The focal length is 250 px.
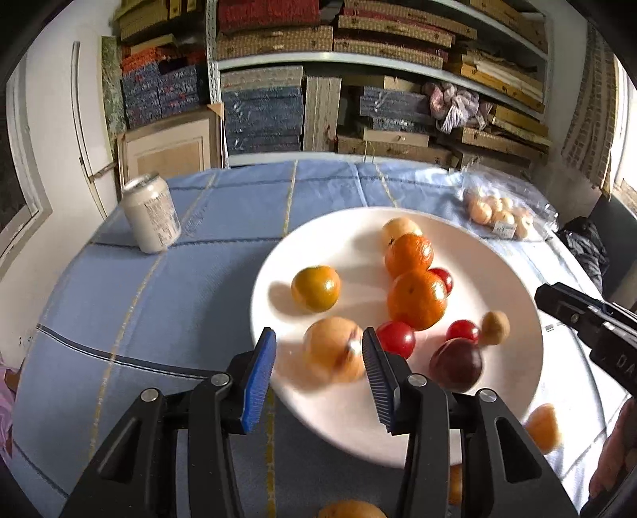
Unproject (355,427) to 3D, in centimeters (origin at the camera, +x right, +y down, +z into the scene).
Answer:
(2.1, 9.0, 12.0)

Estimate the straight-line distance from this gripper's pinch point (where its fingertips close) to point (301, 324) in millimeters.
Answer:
58

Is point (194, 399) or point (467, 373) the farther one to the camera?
point (467, 373)

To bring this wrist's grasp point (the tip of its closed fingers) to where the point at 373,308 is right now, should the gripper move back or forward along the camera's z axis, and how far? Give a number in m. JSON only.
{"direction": "forward", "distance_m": 0.073}

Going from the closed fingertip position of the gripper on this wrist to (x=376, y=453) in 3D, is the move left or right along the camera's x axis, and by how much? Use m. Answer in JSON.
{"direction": "right", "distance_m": 0.029}

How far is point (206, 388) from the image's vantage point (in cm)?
7.2

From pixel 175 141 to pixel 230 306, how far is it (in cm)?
112.9

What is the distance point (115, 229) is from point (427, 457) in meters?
0.452

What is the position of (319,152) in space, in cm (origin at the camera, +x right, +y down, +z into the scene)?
(-0.2, -59.5, 113.2)

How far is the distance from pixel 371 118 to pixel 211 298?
112.9 centimetres

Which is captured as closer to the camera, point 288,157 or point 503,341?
point 503,341

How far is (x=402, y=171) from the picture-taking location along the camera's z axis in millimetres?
436

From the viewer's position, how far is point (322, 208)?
33.2 centimetres

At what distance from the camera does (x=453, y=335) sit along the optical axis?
16.1 cm

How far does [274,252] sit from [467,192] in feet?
1.110

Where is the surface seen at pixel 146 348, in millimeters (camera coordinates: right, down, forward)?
(-154, 69, 170)

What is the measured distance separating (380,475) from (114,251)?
39.3 centimetres

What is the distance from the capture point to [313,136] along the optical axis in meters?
1.084

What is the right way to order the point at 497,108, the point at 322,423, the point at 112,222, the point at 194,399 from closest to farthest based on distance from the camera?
the point at 194,399 < the point at 322,423 < the point at 112,222 < the point at 497,108

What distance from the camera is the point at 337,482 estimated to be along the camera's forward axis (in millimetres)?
110

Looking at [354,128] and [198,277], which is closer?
[198,277]

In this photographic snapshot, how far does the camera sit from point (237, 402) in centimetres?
7.1

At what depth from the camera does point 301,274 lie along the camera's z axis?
0.184m

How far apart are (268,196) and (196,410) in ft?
1.106

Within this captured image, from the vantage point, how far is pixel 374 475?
11.2 cm

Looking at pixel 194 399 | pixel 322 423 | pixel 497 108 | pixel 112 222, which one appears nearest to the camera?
pixel 194 399

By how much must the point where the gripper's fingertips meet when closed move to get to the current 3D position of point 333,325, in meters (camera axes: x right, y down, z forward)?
(0.008, -0.002, 0.013)
